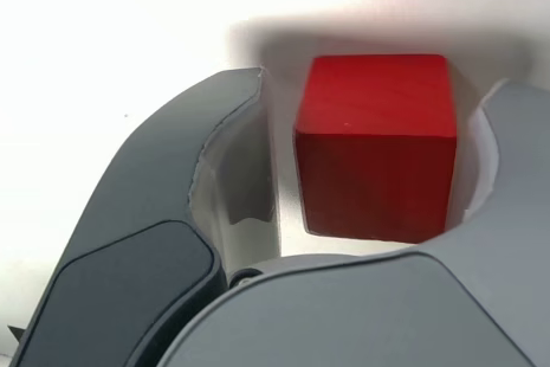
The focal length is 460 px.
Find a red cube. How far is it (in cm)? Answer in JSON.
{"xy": [376, 123], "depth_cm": 11.4}
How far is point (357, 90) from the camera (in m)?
0.127
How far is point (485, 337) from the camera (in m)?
0.051
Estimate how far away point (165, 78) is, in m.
0.168
